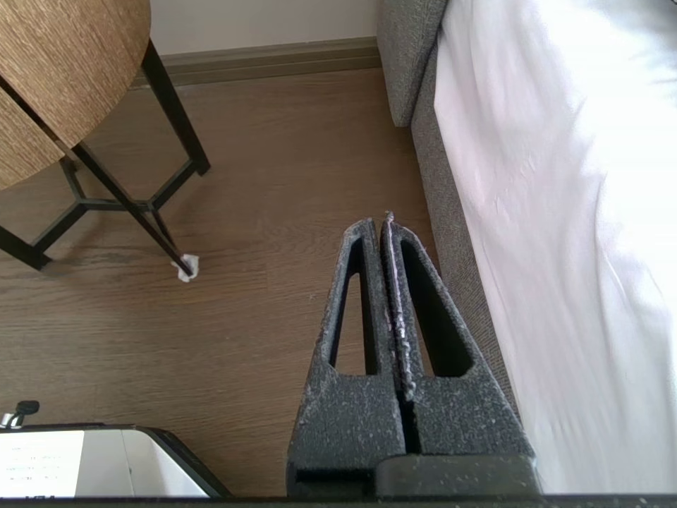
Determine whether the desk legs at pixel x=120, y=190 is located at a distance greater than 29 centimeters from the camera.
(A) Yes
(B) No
(A) Yes
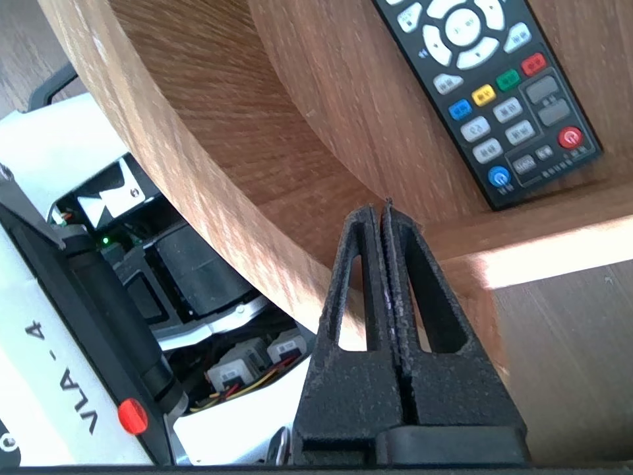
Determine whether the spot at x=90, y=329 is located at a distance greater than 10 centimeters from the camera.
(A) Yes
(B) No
(A) Yes
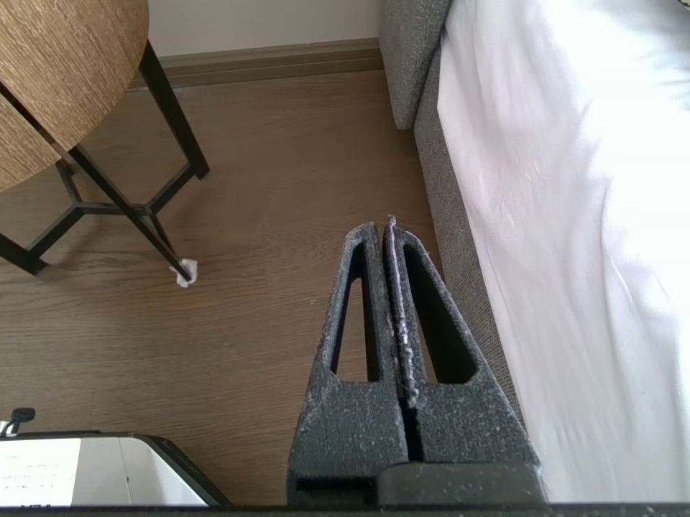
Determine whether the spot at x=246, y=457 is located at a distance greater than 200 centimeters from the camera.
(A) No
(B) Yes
(A) No
